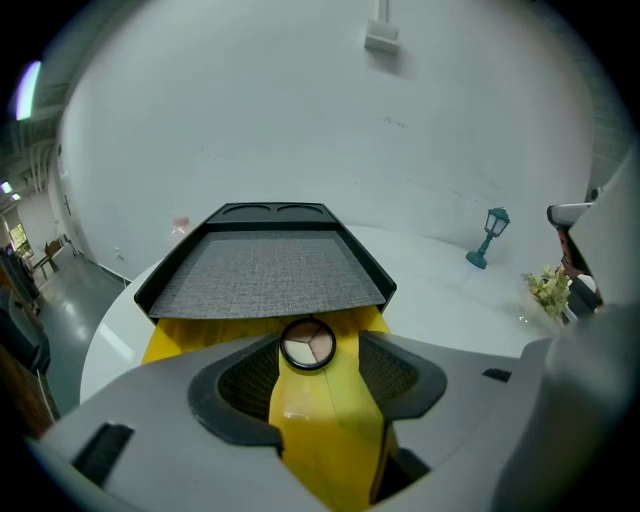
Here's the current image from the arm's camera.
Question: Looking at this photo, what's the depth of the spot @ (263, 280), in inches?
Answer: 5.2

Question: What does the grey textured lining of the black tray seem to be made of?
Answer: woven fabric

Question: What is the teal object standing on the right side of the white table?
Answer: a small decorative lamp post

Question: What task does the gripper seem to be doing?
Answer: picking up or placing a makeup compact

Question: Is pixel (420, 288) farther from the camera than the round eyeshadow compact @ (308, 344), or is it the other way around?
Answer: pixel (420, 288)

